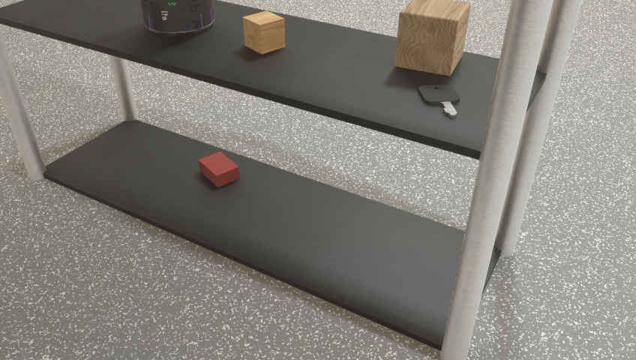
I need to know which is nearer the camera, the cube @ (264, 31) or the key @ (440, 97).
The key.
Please compute the straight-line distance between the cube @ (264, 31) and the block @ (219, 169).
0.220 m.
Note to self: check how much farther the block @ (219, 169) is from the camera than point (473, 232).
0.271 m.
Find the distance between point (349, 252) and the camera.
0.566 m.
Tell me the distance from the viewpoint to point (335, 235).
0.587 m.
I'd like the distance from the camera to point (433, 320).
0.495 m.
For the log: distance between the key @ (440, 97) and point (433, 320)?
0.199 m.
